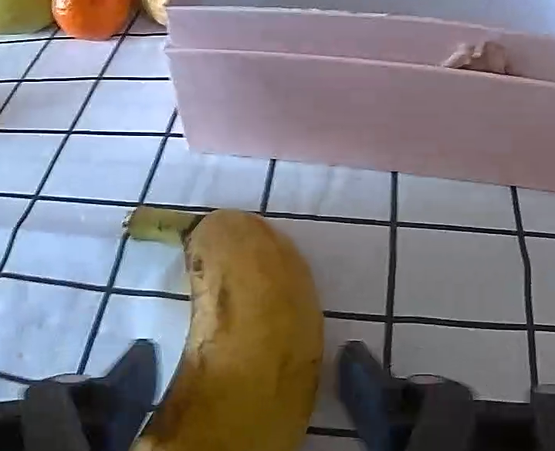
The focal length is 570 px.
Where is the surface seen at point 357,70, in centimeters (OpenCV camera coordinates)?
(2.7, -5.1, 18.4)

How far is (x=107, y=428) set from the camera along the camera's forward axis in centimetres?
9.2

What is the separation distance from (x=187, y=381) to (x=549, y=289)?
0.127m

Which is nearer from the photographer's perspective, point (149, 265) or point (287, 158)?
point (149, 265)

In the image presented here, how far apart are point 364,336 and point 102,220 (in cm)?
10.7

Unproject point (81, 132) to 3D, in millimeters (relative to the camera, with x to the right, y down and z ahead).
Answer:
(-87, -42, 245)

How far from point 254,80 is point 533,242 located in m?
0.115

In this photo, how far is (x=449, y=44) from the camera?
0.170 metres

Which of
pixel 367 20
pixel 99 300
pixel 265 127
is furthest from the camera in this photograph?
pixel 265 127

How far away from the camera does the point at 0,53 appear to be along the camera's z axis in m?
0.296

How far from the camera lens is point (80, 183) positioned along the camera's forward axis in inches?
8.87

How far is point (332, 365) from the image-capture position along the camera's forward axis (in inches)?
6.74

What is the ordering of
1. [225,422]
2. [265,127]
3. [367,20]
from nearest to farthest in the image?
1. [225,422]
2. [367,20]
3. [265,127]

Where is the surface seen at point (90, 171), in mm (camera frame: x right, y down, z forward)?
(-77, -22, 229)

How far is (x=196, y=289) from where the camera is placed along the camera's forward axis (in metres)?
0.152

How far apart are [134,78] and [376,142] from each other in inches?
4.99

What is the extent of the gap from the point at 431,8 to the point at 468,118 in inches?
4.93

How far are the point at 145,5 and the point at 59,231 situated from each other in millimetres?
139

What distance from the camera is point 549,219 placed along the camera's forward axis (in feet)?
0.654

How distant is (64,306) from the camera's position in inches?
7.44

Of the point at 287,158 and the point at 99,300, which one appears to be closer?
the point at 99,300

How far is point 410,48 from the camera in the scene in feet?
0.573

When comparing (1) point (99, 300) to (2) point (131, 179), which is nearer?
(1) point (99, 300)
